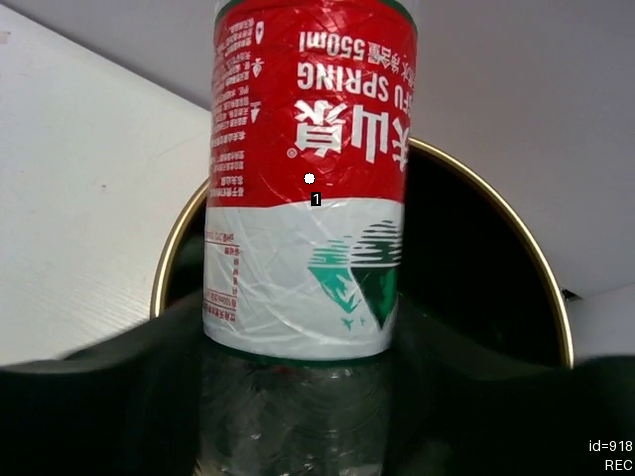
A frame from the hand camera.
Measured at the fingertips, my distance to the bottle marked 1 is 64mm.
